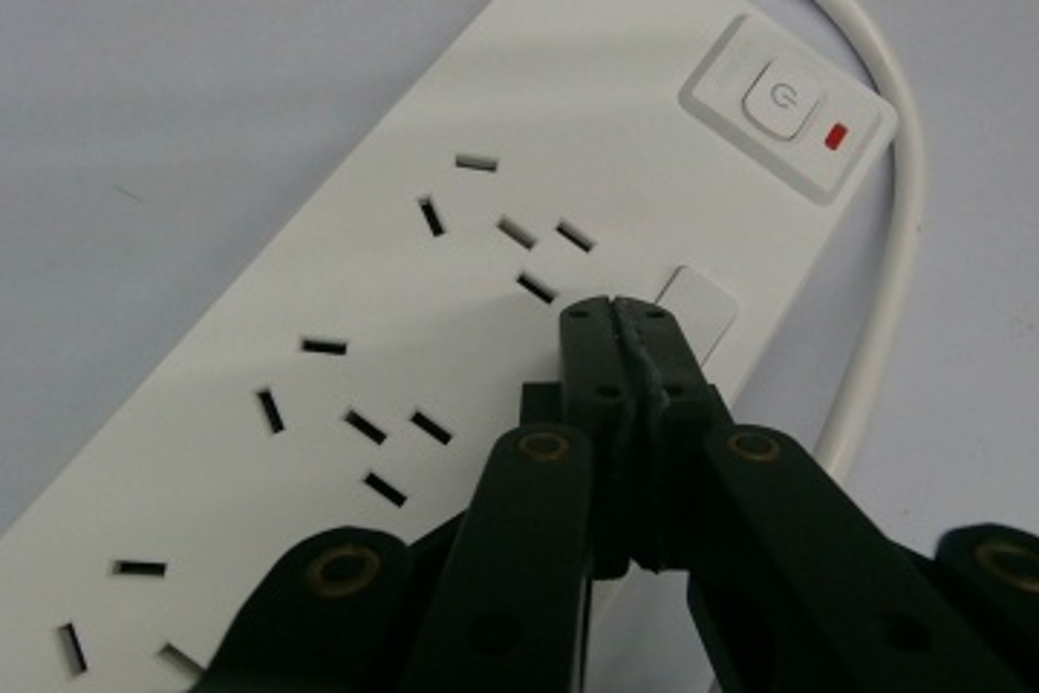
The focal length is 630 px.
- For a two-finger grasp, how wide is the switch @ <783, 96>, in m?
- 0.013 metres.
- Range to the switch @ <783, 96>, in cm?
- 13.0 centimetres.
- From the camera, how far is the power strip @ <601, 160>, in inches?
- 4.9 inches.
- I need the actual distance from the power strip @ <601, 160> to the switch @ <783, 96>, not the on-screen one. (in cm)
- 4.2 centimetres.
